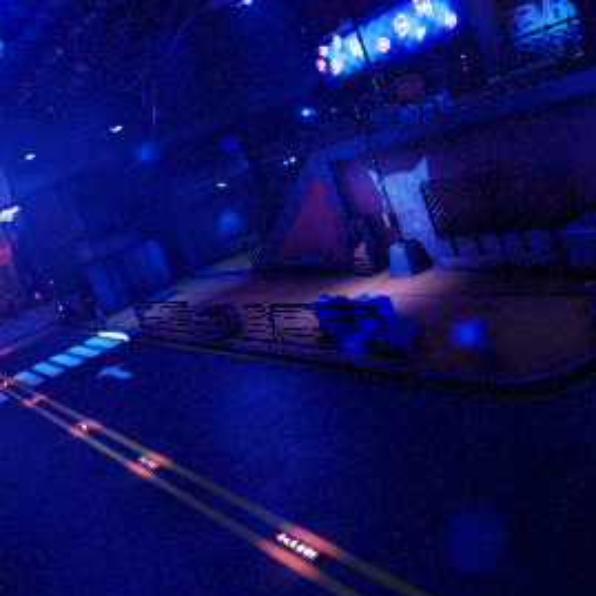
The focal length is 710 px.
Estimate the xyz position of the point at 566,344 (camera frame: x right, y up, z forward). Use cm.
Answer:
(523, -83, 1413)

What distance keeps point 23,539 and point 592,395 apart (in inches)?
454

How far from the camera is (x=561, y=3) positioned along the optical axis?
34.3 m

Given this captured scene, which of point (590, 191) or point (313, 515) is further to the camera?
point (590, 191)

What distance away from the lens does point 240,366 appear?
68.8 feet

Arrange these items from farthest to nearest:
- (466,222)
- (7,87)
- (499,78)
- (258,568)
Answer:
(7,87)
(466,222)
(499,78)
(258,568)

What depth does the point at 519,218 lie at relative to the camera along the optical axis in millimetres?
19252

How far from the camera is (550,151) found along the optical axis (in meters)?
18.1

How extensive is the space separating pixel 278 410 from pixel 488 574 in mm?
8059

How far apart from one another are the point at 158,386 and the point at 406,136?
35.5ft

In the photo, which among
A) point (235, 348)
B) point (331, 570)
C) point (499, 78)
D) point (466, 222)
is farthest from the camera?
point (235, 348)

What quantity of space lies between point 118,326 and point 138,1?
1589cm

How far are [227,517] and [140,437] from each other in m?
6.09

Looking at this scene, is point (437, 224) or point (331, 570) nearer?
point (331, 570)

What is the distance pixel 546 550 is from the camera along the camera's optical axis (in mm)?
9273

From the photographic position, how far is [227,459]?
49.9ft

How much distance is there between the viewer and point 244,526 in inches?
490

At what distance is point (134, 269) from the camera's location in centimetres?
3709

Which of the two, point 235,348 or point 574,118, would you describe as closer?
point 574,118

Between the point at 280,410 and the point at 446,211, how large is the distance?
897 cm

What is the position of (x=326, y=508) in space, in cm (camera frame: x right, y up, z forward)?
(46, -338, 1203)

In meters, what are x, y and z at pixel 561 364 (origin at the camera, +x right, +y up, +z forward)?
(4.86, -1.16, 13.40)

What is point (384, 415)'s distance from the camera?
14.5m
